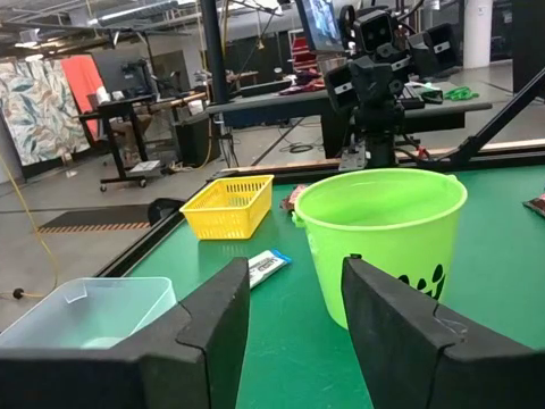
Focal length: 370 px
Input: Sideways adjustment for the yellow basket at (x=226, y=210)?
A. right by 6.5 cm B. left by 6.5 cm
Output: B.
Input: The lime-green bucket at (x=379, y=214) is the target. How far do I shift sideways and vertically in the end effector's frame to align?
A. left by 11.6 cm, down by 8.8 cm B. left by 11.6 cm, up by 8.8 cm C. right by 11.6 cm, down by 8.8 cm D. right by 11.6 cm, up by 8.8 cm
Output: C.
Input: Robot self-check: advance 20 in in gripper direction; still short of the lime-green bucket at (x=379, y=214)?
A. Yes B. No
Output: B.
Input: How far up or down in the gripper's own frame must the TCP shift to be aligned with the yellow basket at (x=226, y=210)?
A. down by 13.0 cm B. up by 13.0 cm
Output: A.
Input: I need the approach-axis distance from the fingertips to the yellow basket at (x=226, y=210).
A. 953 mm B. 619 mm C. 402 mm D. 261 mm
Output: C.
